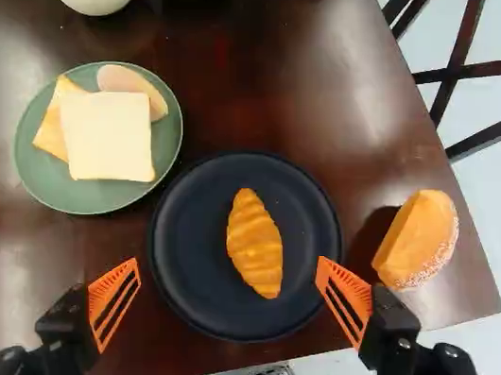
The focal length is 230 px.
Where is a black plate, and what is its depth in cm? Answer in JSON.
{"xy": [198, 281], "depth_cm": 29.9}
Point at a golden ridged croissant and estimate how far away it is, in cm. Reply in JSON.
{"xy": [254, 248], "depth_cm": 26.7}
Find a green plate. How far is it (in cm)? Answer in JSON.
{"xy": [46, 179], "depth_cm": 33.3}
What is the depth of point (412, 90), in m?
0.369
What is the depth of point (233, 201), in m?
0.326
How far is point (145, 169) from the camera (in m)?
0.309
